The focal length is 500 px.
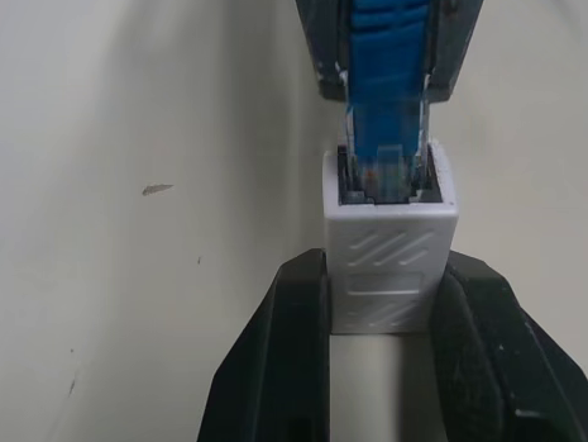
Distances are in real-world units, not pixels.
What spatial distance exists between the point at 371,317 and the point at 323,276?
1.5 cm

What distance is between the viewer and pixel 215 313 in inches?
4.03

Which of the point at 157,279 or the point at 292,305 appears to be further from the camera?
the point at 157,279

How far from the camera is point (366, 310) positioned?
0.089 m

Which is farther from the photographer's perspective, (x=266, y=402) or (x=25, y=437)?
(x=25, y=437)

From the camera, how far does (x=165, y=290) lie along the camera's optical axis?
0.106 m

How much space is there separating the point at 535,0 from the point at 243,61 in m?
0.110

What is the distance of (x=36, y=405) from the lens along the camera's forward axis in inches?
3.70

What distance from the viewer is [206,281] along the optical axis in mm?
107

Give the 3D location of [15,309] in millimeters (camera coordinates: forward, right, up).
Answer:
(106, -56, -18)

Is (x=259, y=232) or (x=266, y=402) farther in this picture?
(x=259, y=232)

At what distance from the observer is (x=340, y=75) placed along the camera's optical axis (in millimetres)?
66

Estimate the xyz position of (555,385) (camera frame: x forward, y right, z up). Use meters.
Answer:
(0.059, 0.032, -0.020)

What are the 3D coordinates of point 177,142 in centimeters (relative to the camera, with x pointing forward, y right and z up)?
(13.4, -3.0, 2.1)

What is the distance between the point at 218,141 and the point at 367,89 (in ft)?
0.243

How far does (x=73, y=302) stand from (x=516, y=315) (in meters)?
0.085

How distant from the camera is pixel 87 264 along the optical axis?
111 mm

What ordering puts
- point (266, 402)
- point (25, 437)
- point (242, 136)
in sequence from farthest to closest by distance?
point (242, 136) → point (25, 437) → point (266, 402)

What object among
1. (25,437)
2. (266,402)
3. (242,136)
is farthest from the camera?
(242,136)

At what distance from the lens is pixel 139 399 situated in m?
0.094

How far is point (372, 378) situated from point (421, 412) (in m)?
0.011

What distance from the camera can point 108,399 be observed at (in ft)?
0.309
